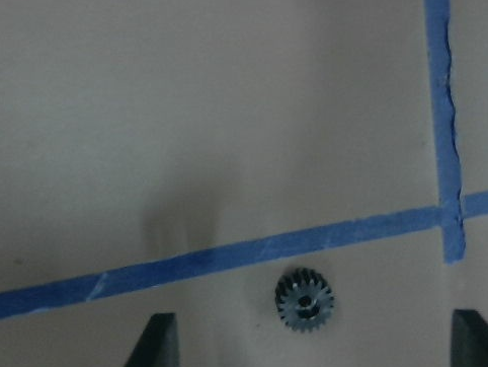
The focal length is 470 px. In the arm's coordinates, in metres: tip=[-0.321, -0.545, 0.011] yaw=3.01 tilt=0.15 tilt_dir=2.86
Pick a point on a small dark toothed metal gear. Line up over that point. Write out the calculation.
Small dark toothed metal gear: at (305, 297)
Spot straight below the gripper: (299, 297)
Offset right in the picture ≈ 0.003 m
Offset up in the picture ≈ -0.002 m
Picture right, in the arm's axes = (cos(yaw), sin(yaw)) = (cos(3.01), sin(3.01)) = (-0.991, 0.131)
Picture up, in the arm's axes = (-sin(yaw), cos(yaw)) = (-0.131, -0.991)
Move = offset right × picture right + offset up × picture up = 0.003 × (-0.991, 0.131) + (-0.002) × (-0.131, -0.991) = (-0.003, 0.002) m
Target = tip + move = (-0.321, -0.545) + (-0.003, 0.002) = (-0.324, -0.543) m
Length of the move = √((-0.003)² + 0.002²) = 0.004 m
Already lined up (within 0.02 m)? 0.004 < 0.02, so yes
